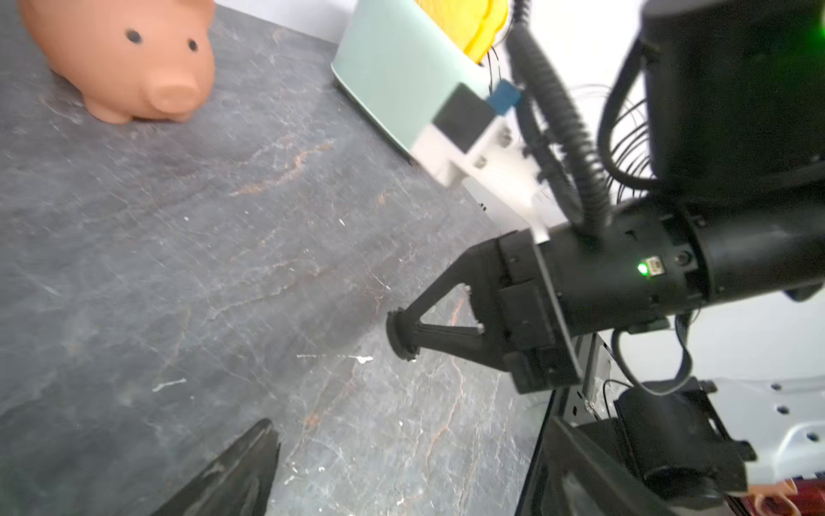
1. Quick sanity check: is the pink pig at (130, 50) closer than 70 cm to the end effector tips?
Yes.
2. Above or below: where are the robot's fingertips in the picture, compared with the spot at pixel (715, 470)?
Above.
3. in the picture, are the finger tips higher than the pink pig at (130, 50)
No.
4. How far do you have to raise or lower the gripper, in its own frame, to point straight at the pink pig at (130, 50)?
11.9 cm up.
